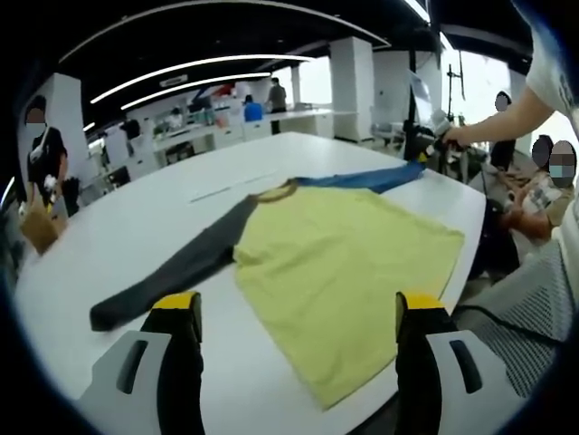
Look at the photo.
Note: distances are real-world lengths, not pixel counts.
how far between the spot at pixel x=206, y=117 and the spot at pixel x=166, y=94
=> 1.98 meters
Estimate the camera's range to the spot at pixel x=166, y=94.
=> 4.17 meters
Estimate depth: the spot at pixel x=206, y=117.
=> 4.53 meters
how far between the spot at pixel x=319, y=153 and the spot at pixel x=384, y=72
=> 4.73 meters
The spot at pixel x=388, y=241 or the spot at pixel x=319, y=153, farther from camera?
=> The spot at pixel x=319, y=153
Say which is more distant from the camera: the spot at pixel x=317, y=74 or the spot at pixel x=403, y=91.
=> The spot at pixel x=317, y=74
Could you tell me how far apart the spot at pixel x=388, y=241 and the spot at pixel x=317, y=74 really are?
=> 5.79 meters
